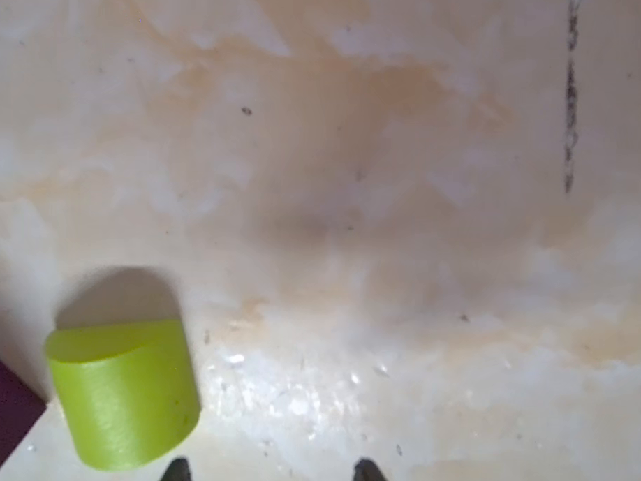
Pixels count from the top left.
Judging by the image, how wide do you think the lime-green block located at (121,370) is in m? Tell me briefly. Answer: About 0.031 meters, judging by the image.
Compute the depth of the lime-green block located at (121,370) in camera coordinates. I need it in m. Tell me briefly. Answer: Around 0.107 meters.
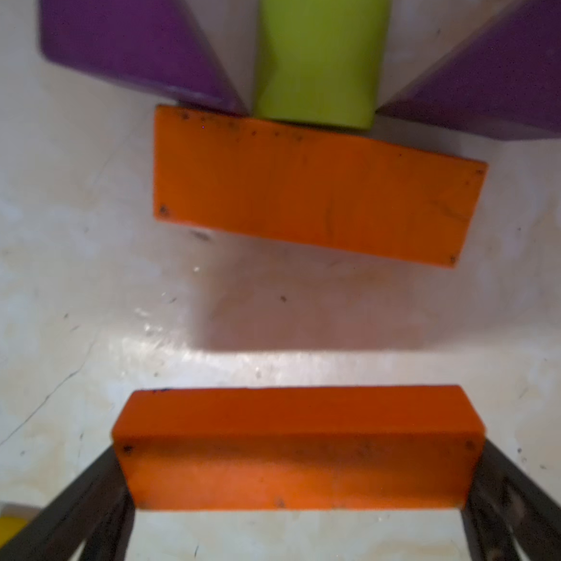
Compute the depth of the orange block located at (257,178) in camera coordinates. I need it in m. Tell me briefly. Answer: Around 0.090 meters.
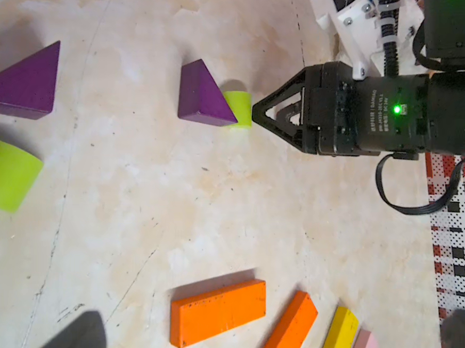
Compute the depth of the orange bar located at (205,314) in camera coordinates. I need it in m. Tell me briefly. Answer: Around 0.281 meters.
